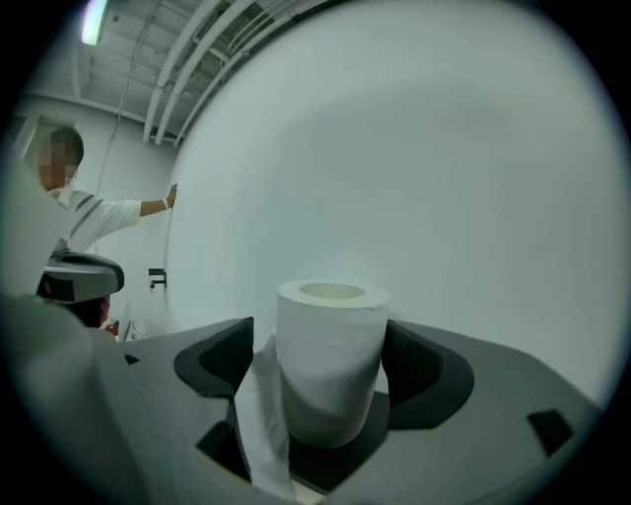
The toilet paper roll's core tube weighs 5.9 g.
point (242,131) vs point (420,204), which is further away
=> point (242,131)
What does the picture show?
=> A fisheye view of a gripper holding a toilet paper roll near a pale wall, with a person reaching towards the wall on the left.
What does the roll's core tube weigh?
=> 5.9 g
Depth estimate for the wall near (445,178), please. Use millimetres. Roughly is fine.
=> 84 mm
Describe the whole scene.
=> A grey gripper with black ribbed pads holds a white roll of toilet paper upright, with a loose strip hanging down, in front of a plain pale wall. On the left, a person in a white top with dark stripes on the sleeve reaches a hand out to the wall. White pipes and a lit lamp run along the ceiling above.
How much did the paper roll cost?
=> The photo can't tell me what the roll cost.
